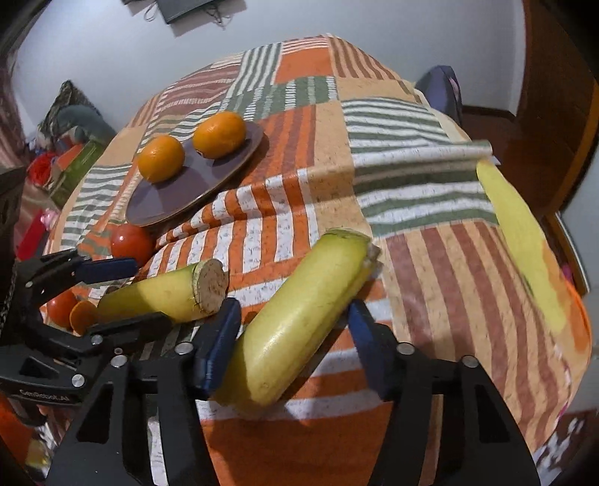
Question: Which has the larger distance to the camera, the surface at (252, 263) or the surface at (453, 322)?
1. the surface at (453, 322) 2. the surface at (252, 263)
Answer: 2. the surface at (252, 263)

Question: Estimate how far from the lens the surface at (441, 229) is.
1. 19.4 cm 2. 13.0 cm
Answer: 2. 13.0 cm

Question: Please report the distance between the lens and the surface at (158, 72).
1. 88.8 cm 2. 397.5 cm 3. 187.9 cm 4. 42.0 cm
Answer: 1. 88.8 cm

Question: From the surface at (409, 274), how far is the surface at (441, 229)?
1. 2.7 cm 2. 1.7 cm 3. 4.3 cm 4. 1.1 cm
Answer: 3. 4.3 cm

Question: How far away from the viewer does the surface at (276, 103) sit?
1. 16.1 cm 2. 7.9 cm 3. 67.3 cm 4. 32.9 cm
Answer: 4. 32.9 cm

